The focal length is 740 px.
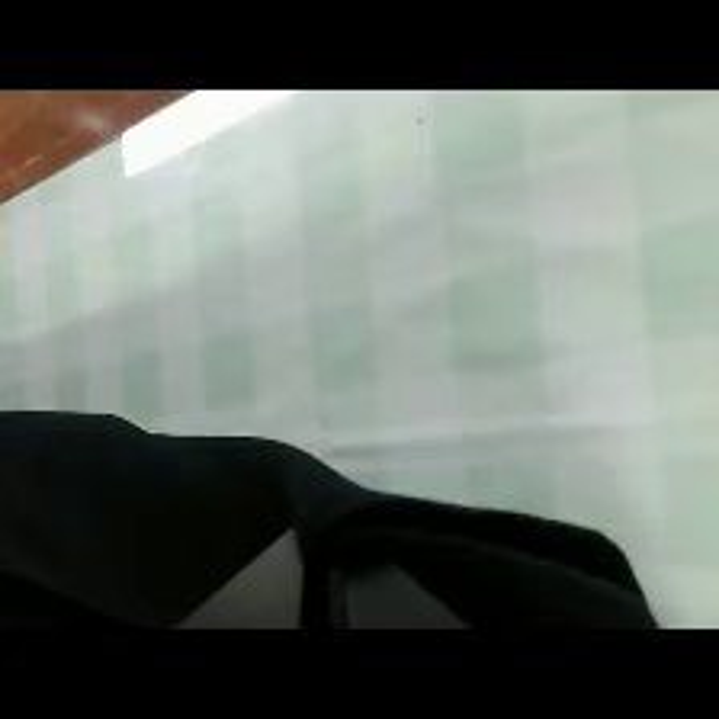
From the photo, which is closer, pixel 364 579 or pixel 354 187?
pixel 364 579

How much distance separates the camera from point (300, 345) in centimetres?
38.3

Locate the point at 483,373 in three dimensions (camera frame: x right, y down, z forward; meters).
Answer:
(0.073, -0.011, 0.316)

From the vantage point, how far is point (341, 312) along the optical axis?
1.196 ft

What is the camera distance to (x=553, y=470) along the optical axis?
11.71 inches

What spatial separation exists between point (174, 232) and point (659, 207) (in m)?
0.276

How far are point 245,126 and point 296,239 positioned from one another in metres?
0.077

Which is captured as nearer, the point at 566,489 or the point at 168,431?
the point at 566,489

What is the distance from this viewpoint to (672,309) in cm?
26.7

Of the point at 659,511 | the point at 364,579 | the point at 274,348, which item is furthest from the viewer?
the point at 274,348

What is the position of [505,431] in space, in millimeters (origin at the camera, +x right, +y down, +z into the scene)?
(81, 14, 310)

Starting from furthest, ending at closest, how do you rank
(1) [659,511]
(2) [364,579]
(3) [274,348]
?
(3) [274,348] → (1) [659,511] → (2) [364,579]

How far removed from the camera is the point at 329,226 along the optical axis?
369 millimetres

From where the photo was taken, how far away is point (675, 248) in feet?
0.874

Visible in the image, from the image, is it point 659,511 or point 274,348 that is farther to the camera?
point 274,348

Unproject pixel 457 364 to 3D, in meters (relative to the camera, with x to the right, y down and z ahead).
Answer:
(0.064, -0.016, 0.324)

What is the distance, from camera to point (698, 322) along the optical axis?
0.262 m

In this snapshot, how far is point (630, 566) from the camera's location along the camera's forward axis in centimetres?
27.6

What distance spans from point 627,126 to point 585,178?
22 mm

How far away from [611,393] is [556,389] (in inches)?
0.84

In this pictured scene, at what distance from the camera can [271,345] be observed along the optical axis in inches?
15.58

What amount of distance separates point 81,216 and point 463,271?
30.1cm

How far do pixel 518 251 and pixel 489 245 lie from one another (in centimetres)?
1.4
